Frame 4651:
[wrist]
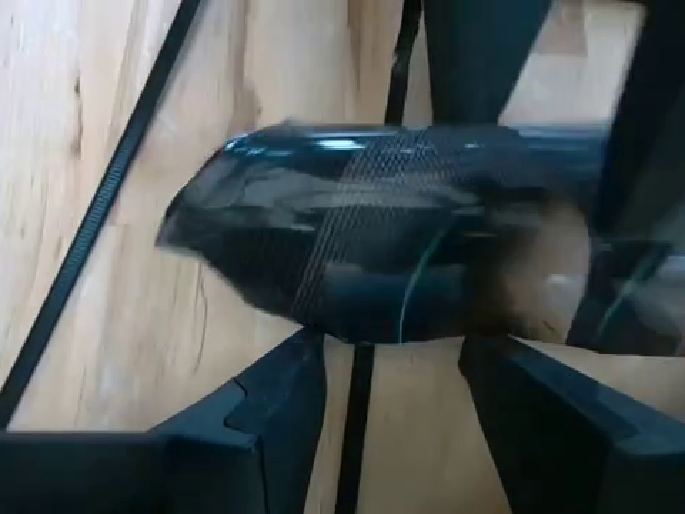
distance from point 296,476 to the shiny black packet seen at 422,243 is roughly 5.4 cm
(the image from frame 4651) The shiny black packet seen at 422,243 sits 10.2 cm from the camera.
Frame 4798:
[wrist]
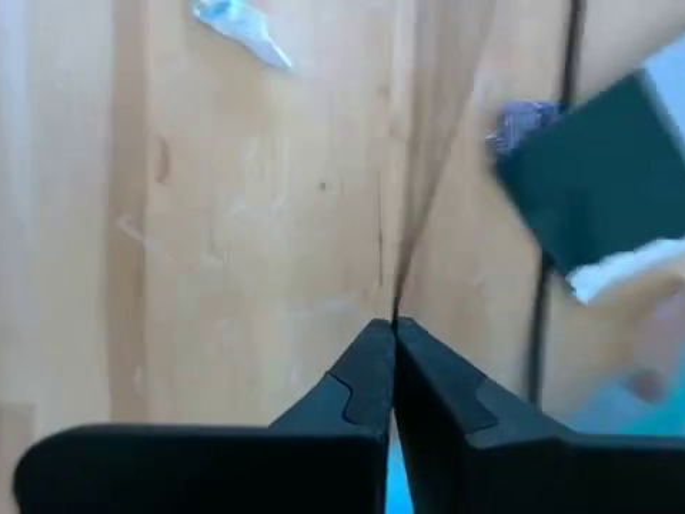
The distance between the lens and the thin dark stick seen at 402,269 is 17.1 cm.
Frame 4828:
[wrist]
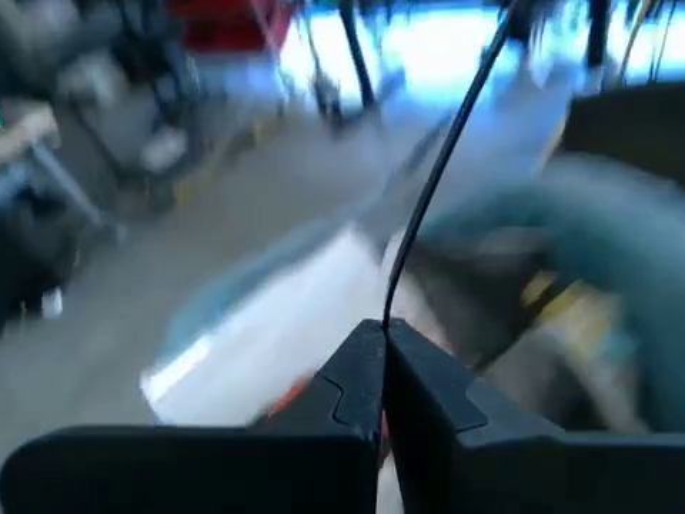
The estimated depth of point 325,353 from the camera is 19.6 cm.
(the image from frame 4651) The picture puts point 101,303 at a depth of 11.2 cm.
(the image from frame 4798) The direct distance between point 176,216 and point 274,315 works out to 5.1 cm.
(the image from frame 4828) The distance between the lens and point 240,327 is 20.6 cm.
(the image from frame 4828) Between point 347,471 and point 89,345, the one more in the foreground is point 347,471.
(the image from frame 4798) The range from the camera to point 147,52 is 16.3 cm.
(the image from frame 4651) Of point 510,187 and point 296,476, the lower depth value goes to point 296,476.
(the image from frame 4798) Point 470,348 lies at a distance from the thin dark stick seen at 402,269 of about 4.0 cm.
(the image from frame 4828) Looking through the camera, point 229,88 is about 384.0 cm away.
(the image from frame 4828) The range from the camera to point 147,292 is 230.5 cm.
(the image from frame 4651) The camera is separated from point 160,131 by 11.9 cm.
